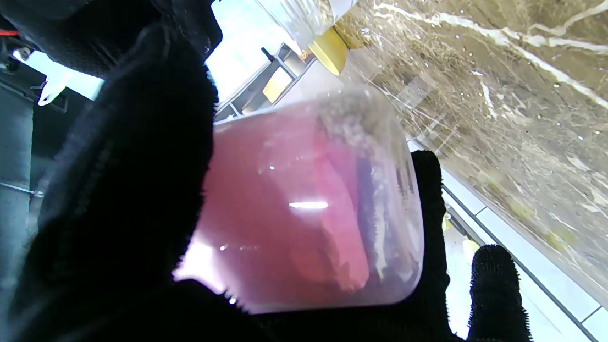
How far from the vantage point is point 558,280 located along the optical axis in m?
0.486

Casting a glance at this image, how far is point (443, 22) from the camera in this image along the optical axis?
19.8 centimetres

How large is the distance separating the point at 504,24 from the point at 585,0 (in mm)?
47

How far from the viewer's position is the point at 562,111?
0.163m

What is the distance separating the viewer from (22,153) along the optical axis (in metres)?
2.146

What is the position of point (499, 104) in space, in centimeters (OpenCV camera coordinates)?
(14.6, -5.0, 21.4)

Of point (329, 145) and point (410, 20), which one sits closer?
point (329, 145)

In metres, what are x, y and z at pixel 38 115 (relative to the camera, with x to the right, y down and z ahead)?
(-2.012, -0.421, 2.412)

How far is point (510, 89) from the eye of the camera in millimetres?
190

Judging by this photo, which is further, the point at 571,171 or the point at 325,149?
the point at 571,171

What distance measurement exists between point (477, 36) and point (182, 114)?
19.0 centimetres

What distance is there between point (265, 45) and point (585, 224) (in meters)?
0.999

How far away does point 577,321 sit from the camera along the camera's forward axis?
17.85 inches

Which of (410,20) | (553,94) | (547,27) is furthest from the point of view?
(410,20)

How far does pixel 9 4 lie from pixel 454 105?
31.8 centimetres

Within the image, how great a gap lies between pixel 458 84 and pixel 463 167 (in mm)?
214

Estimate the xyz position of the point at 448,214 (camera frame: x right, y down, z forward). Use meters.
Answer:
(0.308, 0.092, 0.616)

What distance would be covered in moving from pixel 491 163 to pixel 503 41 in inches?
7.70

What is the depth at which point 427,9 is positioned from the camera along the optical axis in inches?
8.00

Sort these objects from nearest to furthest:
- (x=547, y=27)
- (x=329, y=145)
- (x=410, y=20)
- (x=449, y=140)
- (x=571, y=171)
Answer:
1. (x=329, y=145)
2. (x=547, y=27)
3. (x=571, y=171)
4. (x=410, y=20)
5. (x=449, y=140)

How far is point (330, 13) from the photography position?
0.136 meters

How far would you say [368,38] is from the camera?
0.351m

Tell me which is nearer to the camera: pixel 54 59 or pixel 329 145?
pixel 329 145
